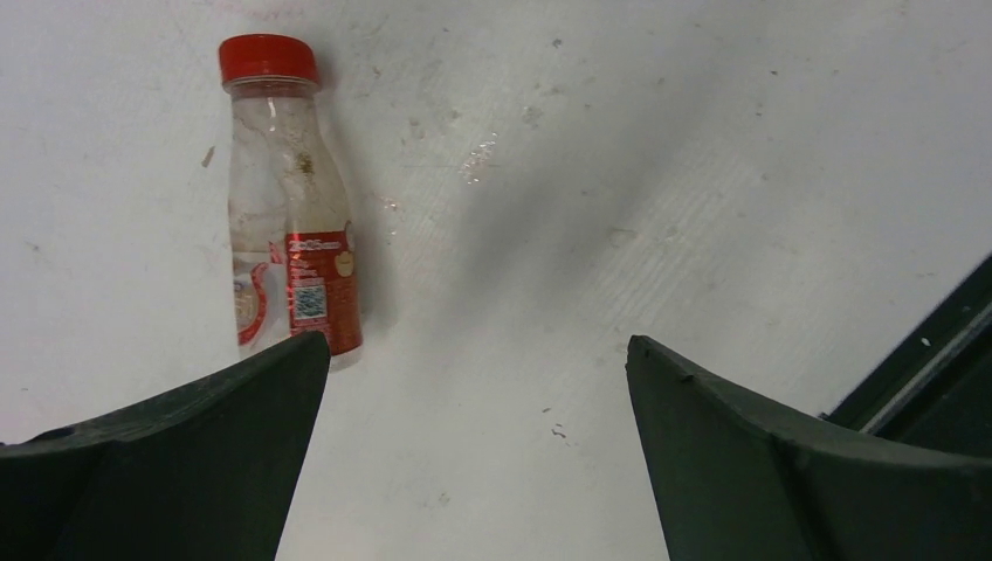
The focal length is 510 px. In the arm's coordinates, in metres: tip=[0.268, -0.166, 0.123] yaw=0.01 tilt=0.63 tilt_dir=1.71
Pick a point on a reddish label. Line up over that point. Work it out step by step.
Reddish label: pixel (322, 289)
Spot straight below the gripper: (507, 263)
Gap right in the image: about -0.075 m
Gap up in the image: about -0.002 m
Image right, in the arm's axes = (cos(yaw), sin(yaw)) = (cos(0.01), sin(0.01)) = (1.000, 0.010)
Image up, in the arm's axes = (-sin(yaw), cos(yaw)) = (-0.010, 1.000)
Move = gap right * image right + gap up * image up = -0.075 * (1.000, 0.010) + (-0.002) * (-0.010, 1.000) = (-0.075, -0.003) m
Target = tip + move = (0.268, -0.166) + (-0.075, -0.003) = (0.193, -0.169) m
Length of the move = sqrt((-0.075)^2 + (-0.003)^2) = 0.075 m
Lined up before moving (within 0.02 m)? 0.075 >= 0.02, so no
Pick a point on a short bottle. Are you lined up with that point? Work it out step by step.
Short bottle: pixel (287, 203)
Spot straight below the gripper: (507, 263)
Gap right in the image: about -0.090 m
Gap up in the image: about 0.033 m
Image right, in the arm's axes = (cos(yaw), sin(yaw)) = (cos(0.01), sin(0.01)) = (1.000, 0.010)
Image up, in the arm's axes = (-sin(yaw), cos(yaw)) = (-0.010, 1.000)
Move = gap right * image right + gap up * image up = -0.090 * (1.000, 0.010) + 0.033 * (-0.010, 1.000) = (-0.090, 0.032) m
Target = tip + move = (0.268, -0.166) + (-0.090, 0.032) = (0.178, -0.134) m
Length of the move = sqrt((-0.090)^2 + 0.032^2) = 0.096 m
Lined up (within 0.02 m)? 0.096 >= 0.02, so no
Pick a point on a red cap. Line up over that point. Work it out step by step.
Red cap: pixel (256, 55)
Spot straight below the gripper: (507, 263)
Gap right in the image: about -0.100 m
Gap up in the image: about 0.093 m
Image right, in the arm's axes = (cos(yaw), sin(yaw)) = (cos(0.01), sin(0.01)) = (1.000, 0.010)
Image up, in the arm's axes = (-sin(yaw), cos(yaw)) = (-0.010, 1.000)
Move = gap right * image right + gap up * image up = -0.100 * (1.000, 0.010) + 0.093 * (-0.010, 1.000) = (-0.101, 0.092) m
Target = tip + move = (0.268, -0.166) + (-0.101, 0.092) = (0.167, -0.074) m
Length of the move = sqrt((-0.101)^2 + 0.092^2) = 0.137 m
Lined up before moving (within 0.02 m)? 0.137 >= 0.02, so no
